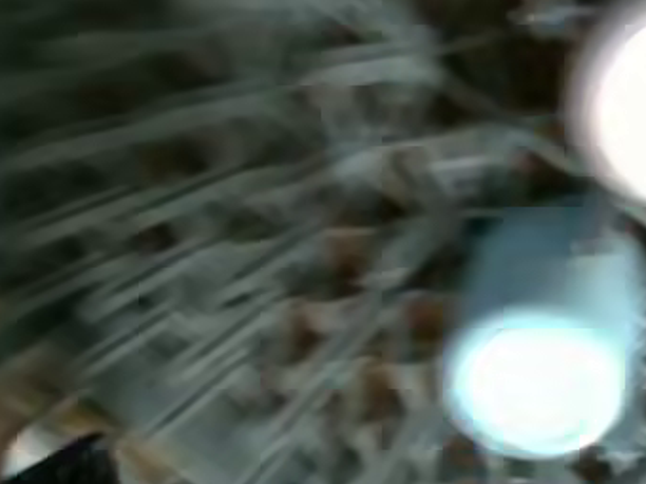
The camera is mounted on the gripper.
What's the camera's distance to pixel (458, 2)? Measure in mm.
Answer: ~224 millimeters
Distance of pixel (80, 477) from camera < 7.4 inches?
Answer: Yes
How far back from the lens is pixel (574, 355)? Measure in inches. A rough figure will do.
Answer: ~7 inches
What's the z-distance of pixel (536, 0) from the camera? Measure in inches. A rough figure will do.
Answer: ~8 inches
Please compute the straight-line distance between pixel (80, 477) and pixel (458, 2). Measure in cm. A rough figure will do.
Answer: ~20 centimeters
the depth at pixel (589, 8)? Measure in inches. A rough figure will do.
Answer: ~8 inches
